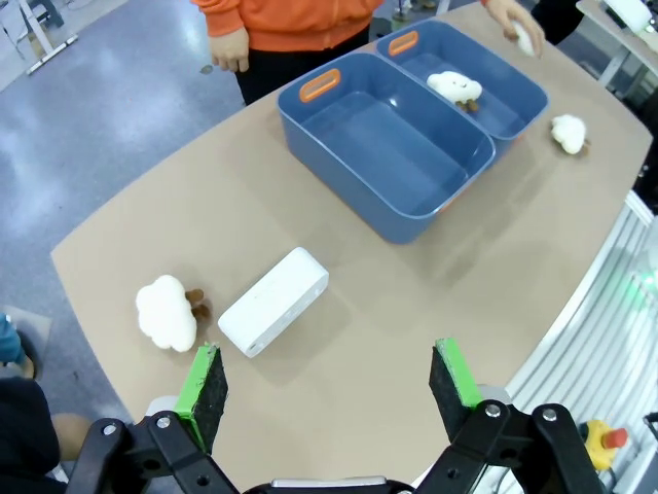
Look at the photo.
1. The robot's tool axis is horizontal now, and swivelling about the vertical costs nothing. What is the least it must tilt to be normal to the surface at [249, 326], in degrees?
83
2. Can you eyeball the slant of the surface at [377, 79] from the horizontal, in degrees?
87
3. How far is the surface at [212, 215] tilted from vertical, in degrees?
90
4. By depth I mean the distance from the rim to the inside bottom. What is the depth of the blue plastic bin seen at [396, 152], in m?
0.083
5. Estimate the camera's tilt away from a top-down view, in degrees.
24
